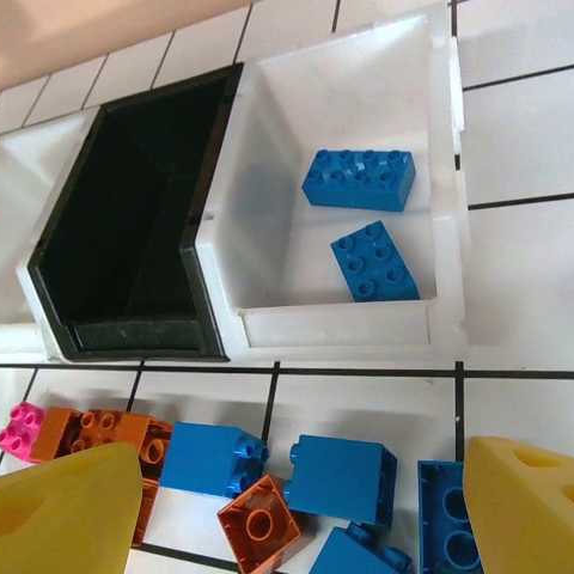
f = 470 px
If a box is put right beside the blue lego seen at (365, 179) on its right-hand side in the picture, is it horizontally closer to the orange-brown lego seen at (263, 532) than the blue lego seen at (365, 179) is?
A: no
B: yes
A
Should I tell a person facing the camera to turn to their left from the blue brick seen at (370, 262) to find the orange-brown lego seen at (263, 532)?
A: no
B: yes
A
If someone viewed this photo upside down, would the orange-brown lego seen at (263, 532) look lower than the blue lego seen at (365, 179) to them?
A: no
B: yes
A
